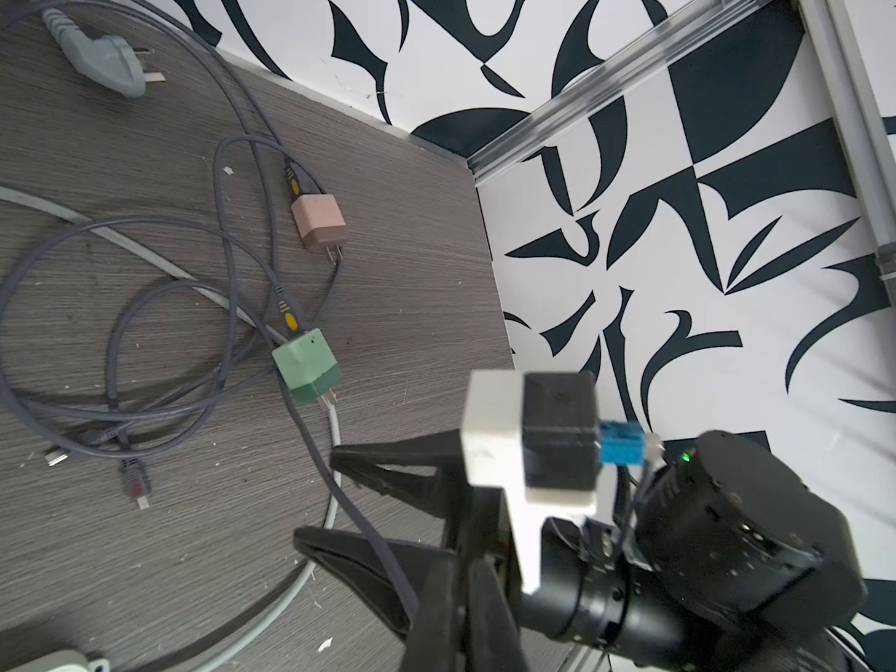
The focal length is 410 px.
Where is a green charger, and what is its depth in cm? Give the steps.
Pixel: (306, 362)
Edge pixels: (293, 338), (322, 394)
Size in the image = √((322 − 293)² + (394 − 338)²) = 63 px
Physical size ≈ 5.3 cm
Depth = focal length × physical size ÷ size in the image = 410 × 5.3 ÷ 63 = 34.5 cm
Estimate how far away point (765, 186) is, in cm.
49.1
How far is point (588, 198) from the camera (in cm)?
62.2
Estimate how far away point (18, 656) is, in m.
0.216
